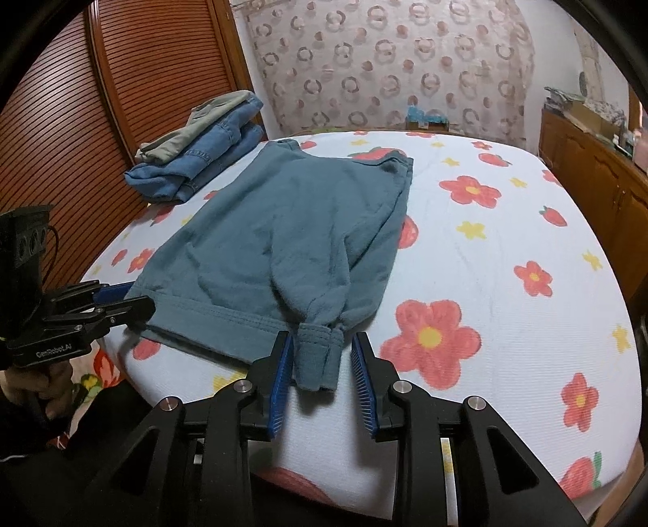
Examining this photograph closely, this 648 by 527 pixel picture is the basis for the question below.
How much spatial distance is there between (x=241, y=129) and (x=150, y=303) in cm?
41.1

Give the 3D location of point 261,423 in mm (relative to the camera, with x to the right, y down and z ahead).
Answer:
(-16, 38, 66)

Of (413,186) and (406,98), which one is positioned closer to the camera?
(413,186)

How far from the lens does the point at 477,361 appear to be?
0.392 ft

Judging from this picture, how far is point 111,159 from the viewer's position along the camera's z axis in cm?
63.5

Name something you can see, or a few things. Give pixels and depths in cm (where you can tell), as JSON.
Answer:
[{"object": "louvred wooden door", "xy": [81, 122]}, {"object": "pants", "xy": [284, 227], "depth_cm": 20.3}]

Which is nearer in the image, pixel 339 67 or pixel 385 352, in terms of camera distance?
pixel 385 352

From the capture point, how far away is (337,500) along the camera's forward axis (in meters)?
0.096

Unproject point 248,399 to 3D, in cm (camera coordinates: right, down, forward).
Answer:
(-2.2, 3.4, 7.3)

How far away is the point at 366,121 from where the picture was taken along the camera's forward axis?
159.8 cm

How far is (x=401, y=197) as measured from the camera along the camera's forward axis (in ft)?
0.712

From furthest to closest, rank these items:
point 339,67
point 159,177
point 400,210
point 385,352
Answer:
point 339,67
point 159,177
point 400,210
point 385,352

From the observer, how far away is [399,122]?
1512 millimetres

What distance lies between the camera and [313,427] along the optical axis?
0.119 metres

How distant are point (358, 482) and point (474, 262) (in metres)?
0.156

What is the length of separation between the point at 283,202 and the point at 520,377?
0.758ft

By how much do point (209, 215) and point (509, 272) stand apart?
26.1 centimetres

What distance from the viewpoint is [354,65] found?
4.306 ft
